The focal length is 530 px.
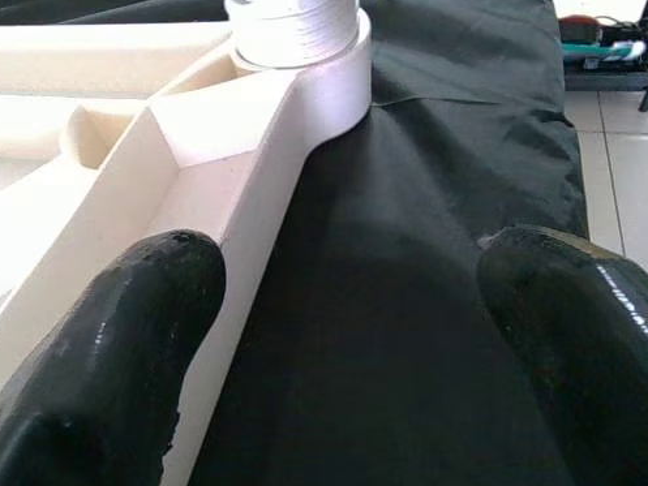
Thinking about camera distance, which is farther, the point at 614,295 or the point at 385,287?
the point at 385,287

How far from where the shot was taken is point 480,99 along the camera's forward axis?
0.742ft

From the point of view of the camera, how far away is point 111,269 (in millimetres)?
81

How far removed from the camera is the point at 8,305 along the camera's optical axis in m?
0.135

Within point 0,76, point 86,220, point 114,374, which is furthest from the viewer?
point 0,76

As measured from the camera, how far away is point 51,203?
0.176m

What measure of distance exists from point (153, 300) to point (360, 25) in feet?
0.551

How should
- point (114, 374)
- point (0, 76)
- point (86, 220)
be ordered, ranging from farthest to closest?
point (0, 76)
point (86, 220)
point (114, 374)

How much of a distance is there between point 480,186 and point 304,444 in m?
0.108

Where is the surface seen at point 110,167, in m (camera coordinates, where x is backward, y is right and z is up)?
(-0.172, -0.071, 0.025)

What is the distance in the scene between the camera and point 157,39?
0.222 meters

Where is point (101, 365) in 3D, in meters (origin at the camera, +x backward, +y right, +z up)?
(-0.062, -0.026, -0.014)

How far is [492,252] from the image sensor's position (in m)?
0.100

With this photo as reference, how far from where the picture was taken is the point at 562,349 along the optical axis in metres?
0.078

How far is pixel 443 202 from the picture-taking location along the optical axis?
192 mm

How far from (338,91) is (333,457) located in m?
0.134

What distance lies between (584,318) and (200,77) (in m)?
0.168

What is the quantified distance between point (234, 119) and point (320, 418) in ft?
0.372

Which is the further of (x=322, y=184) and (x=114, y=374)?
(x=322, y=184)

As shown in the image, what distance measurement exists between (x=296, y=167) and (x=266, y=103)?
2.7 cm

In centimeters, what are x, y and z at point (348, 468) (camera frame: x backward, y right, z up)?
(-14.0, 0.6, -5.9)

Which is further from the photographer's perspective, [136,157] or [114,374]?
[136,157]

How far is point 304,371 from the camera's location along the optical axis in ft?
0.522
